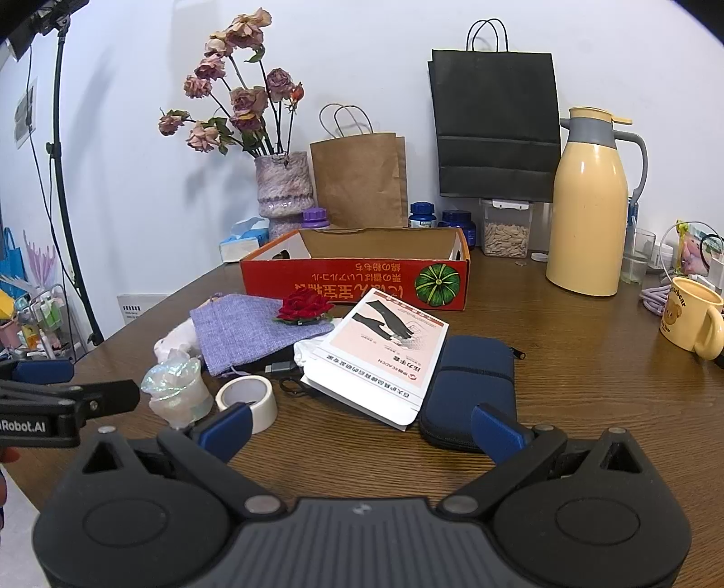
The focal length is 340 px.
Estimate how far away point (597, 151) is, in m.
0.366
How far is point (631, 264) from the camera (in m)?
0.487
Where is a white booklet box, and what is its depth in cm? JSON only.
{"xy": [380, 358], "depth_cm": 27.8}
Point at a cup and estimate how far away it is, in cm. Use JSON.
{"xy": [177, 391], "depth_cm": 23.8}
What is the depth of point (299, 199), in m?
0.698
